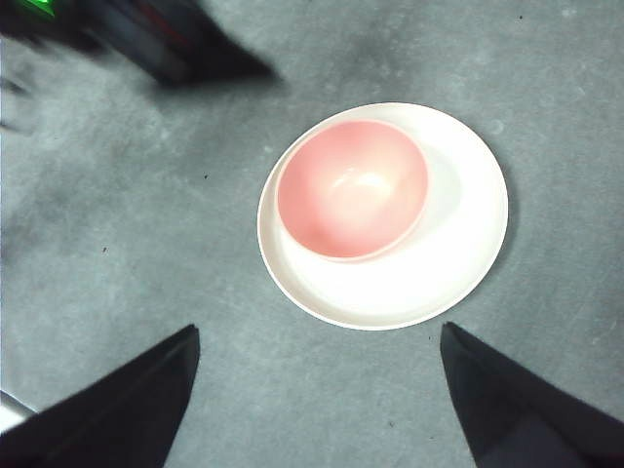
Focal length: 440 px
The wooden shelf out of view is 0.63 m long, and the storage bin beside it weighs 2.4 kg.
### Based on this photo, what's the distance between pixel (75, 141) and pixel (572, 118), in mm? Digits only.
515

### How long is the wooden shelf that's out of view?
The wooden shelf is 0.63 m long.

### Say how far the bowl at (351, 190) is from pixel (374, 133). I need it in mm. Digits only.
60

### Pixel (88, 125) and the bowl at (351, 190): which is further from the camera?
pixel (88, 125)

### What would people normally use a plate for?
Serving or holding food

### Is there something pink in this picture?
Yes, there is.

### distance from pixel (610, 306) to pixel (88, 125), in mm? Digits only.
549

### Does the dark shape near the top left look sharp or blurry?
Blurry

